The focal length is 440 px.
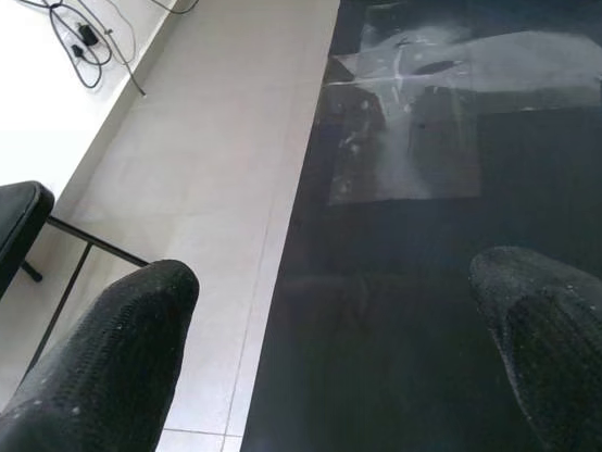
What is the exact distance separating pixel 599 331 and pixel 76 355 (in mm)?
77

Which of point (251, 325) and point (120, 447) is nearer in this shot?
point (120, 447)

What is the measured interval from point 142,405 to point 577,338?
0.227ft

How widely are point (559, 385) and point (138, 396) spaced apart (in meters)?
0.067

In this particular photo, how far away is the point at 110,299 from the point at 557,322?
74mm

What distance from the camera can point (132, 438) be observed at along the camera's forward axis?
69mm

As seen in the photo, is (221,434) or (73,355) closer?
(73,355)

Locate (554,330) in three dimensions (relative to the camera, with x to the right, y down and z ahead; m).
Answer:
(0.041, 0.017, 0.071)

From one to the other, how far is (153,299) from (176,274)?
0.039ft

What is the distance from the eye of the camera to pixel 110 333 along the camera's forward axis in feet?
0.227

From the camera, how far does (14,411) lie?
2.32 inches

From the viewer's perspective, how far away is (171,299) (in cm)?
8.7

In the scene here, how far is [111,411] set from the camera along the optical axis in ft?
0.211

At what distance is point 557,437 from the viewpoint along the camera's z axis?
0.073 meters

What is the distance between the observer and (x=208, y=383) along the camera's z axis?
0.895m

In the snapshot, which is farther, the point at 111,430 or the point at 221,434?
the point at 221,434

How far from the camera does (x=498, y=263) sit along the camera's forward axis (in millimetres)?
90

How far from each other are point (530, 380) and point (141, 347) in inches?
2.64

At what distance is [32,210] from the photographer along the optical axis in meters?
0.835

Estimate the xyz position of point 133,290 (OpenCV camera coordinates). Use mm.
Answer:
(-30, 12, 79)

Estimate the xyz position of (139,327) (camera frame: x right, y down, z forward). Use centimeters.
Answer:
(-2.7, 1.7, 7.5)
